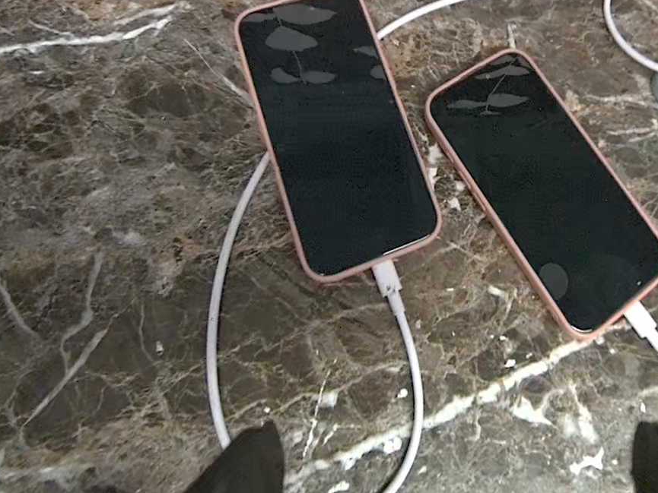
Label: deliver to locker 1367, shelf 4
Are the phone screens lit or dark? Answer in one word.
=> Dark
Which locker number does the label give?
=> Locker 1367
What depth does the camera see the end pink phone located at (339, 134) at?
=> about 0.271 meters
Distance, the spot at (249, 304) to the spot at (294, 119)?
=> about 0.090 meters
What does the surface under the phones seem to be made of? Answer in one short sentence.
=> It seems to be made of polished brown marble or a similar stone with white veins.
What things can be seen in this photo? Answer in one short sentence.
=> Two phones in pink cases and white charging cables lie on a brown marbled surface, with dark gripper tips at the bottom edge.
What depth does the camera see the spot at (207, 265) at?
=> about 0.279 meters
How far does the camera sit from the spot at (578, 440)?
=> about 0.243 meters
